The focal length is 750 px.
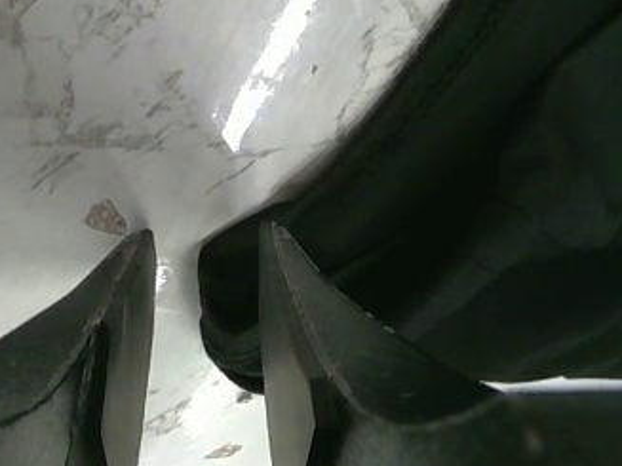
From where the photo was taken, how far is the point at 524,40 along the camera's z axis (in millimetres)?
152

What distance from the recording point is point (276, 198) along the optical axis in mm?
159

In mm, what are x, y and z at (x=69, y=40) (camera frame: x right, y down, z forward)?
(-38, -30, 111)

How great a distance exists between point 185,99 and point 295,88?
0.02m

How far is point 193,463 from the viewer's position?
8.53 inches

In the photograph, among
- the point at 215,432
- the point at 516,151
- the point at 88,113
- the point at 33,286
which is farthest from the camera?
the point at 215,432

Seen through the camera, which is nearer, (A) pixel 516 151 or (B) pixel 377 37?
(B) pixel 377 37

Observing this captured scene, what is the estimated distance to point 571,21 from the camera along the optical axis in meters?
0.15

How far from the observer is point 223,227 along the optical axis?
0.515 ft

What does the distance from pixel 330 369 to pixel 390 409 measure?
1.4 cm

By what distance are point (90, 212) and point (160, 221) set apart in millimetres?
15

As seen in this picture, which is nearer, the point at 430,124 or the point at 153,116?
the point at 153,116

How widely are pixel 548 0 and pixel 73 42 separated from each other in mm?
92

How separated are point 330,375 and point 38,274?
0.08 metres

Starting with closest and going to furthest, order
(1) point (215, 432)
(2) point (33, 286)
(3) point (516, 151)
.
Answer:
(2) point (33, 286), (3) point (516, 151), (1) point (215, 432)

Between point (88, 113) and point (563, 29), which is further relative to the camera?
point (563, 29)

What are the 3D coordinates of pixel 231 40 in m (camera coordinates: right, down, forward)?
(-0.014, -0.033, 0.126)

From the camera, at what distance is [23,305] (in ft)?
0.47

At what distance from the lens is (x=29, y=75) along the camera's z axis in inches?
4.41

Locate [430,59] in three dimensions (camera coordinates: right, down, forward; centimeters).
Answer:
(2.3, -3.4, 14.9)

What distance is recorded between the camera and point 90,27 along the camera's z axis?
0.11 meters

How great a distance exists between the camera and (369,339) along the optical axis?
0.10 meters
